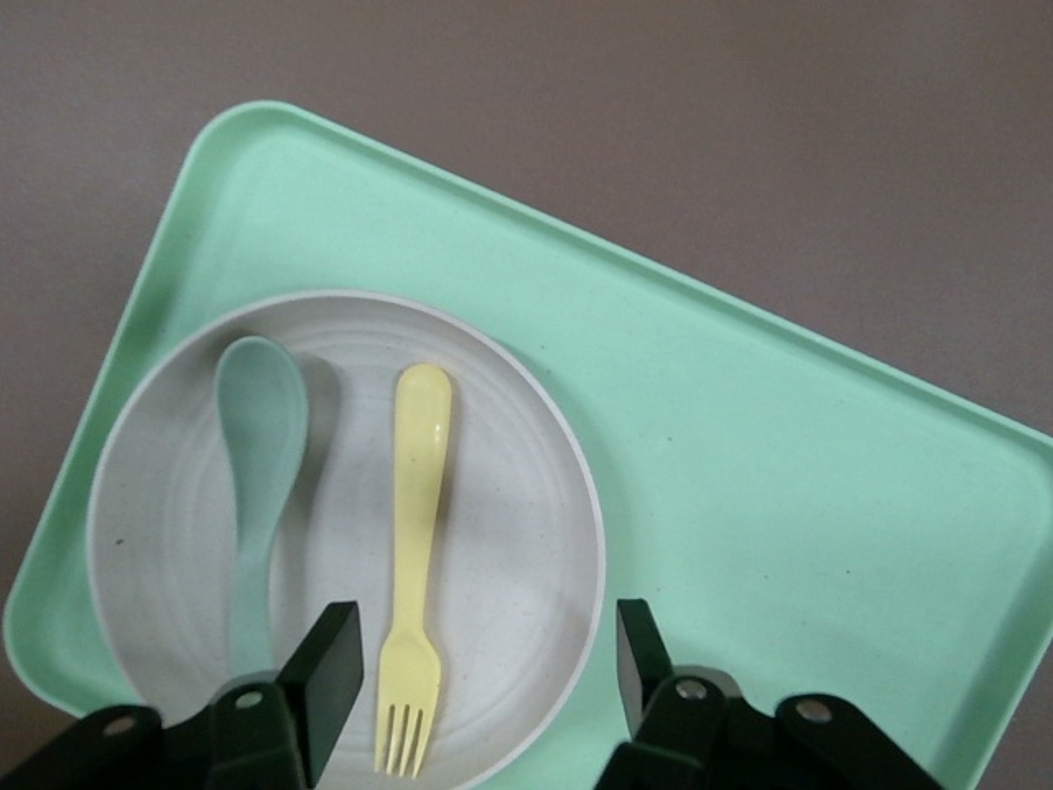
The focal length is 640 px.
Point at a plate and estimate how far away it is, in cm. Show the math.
Pixel: (517, 558)
Endpoints: (109, 440), (595, 635)
Apparent span = √((595 − 109)² + (635 − 440)²) = 524 px
Actual span ≈ 19.4 cm
Distance = focal length × actual span ÷ apparent span = 640 × 19.4 ÷ 524 = 23.7 cm
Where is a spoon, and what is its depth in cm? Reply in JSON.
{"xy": [260, 390], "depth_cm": 24.0}
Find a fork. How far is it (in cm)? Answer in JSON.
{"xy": [412, 667], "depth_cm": 25.2}
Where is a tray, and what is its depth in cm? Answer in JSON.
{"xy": [828, 525], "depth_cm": 24.8}
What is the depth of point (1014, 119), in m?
0.241
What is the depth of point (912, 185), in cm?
24.4
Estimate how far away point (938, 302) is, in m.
0.245
